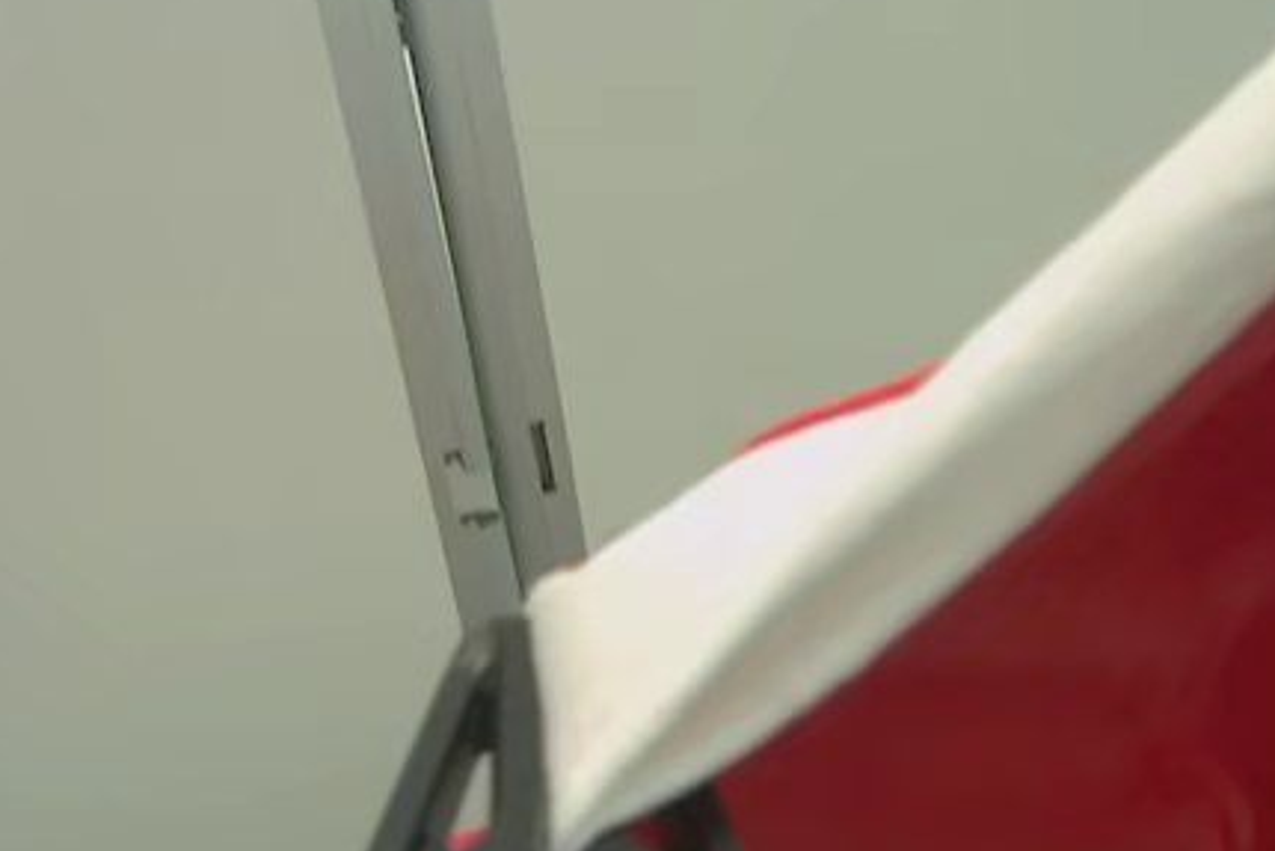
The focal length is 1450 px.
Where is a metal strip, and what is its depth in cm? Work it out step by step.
Pixel: (443, 78)
Edge pixels: (343, 103), (503, 71)
Span in pixels = √((503 − 343)² + (103 − 71)²) = 163 px
Physical span ≈ 7.0 cm
Depth = focal length × physical span / span in pixels = 1450 × 7.0 / 163 = 62.3 cm
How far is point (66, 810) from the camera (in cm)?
60.1
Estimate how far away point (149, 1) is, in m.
0.535
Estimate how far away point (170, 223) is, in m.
0.557
